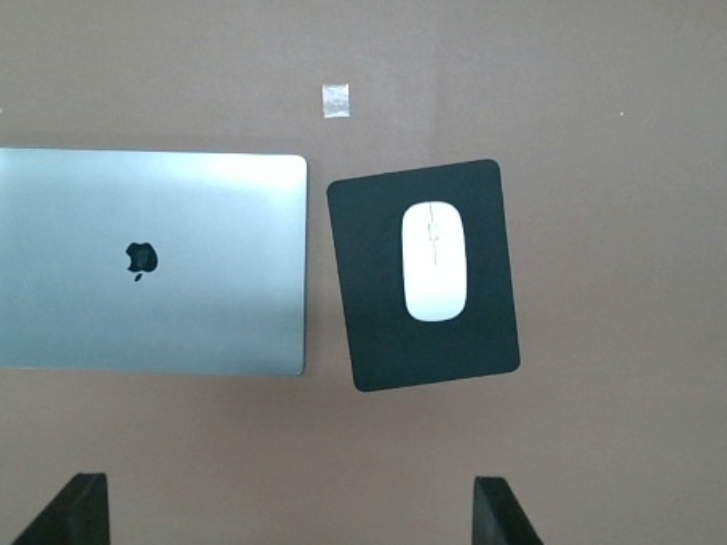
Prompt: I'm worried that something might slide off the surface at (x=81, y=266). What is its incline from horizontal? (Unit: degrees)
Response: 1°

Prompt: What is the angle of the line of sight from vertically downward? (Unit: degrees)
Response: 9°

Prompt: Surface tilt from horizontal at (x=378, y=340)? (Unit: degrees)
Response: 0°

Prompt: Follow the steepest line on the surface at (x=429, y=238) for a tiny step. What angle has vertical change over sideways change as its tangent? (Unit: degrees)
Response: 0°

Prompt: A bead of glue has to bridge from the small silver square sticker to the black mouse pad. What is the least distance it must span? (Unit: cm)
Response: 5.7 centimeters

